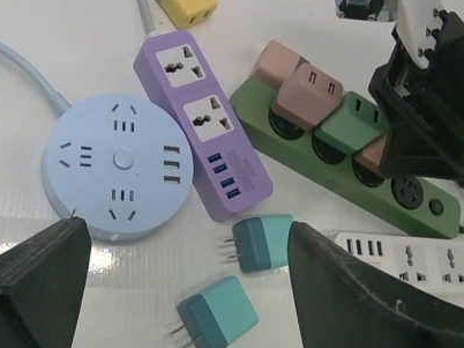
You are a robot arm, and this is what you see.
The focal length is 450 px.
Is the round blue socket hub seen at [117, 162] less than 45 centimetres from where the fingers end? yes
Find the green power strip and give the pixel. [433, 206]
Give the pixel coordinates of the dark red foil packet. There isn't a dark red foil packet in this view.
